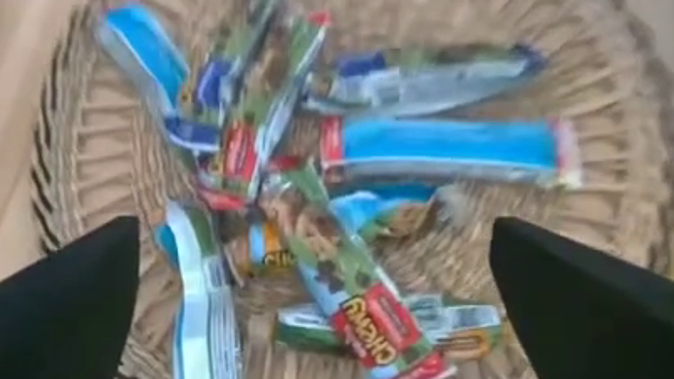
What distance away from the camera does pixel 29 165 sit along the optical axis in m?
0.314

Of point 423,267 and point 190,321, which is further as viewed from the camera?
point 423,267

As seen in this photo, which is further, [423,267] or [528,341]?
[423,267]

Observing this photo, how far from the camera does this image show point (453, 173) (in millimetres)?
304

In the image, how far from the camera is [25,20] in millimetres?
333

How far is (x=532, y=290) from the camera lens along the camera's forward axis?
9.8cm

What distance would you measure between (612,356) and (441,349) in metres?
0.220

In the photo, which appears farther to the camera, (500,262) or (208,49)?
(208,49)

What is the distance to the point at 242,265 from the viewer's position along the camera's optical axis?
286mm

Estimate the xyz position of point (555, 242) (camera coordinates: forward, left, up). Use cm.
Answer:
(9.8, -3.7, -0.9)

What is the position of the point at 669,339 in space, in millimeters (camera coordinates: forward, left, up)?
(72, -40, -18)

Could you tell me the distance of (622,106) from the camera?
341 mm

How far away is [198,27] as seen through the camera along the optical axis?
0.335 meters

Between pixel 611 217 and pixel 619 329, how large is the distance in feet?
0.887

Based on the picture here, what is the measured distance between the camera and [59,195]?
30.8 cm

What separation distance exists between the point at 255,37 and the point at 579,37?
0.200 m

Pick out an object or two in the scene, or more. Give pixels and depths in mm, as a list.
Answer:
- bars [349, 203]: 292 mm

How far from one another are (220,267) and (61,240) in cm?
10.4
